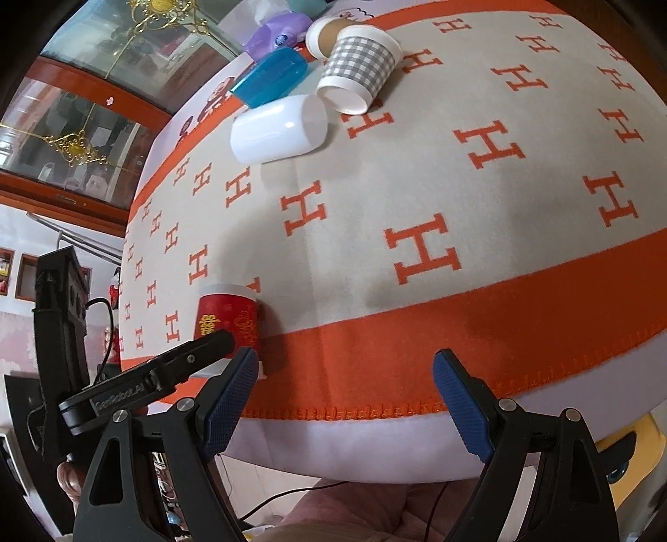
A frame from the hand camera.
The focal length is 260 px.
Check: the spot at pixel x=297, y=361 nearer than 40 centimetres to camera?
yep
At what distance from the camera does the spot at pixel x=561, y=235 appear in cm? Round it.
13
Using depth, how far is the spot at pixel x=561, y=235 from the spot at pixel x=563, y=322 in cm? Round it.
6
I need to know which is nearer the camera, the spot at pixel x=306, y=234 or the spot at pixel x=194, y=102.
spot at pixel x=306, y=234
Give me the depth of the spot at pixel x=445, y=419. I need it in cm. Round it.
15
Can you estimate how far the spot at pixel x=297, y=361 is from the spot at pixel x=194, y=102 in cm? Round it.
76
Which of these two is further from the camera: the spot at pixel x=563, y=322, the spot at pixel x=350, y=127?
spot at pixel x=350, y=127
